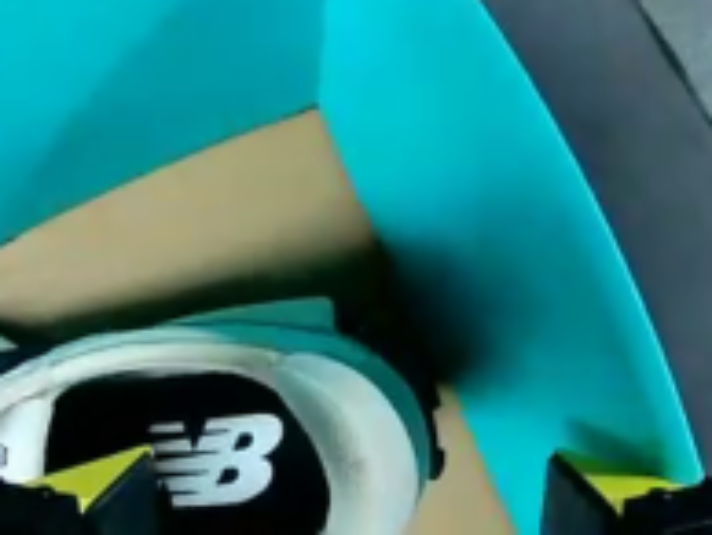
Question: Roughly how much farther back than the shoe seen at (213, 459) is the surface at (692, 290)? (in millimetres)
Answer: 84

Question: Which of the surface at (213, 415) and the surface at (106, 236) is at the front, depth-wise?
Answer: surface at (213, 415)

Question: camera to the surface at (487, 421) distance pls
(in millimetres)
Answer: 186

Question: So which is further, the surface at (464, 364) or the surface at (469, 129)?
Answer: surface at (464, 364)

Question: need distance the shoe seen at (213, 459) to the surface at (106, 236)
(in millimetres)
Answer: 104

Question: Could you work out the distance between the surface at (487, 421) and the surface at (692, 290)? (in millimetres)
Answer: 146

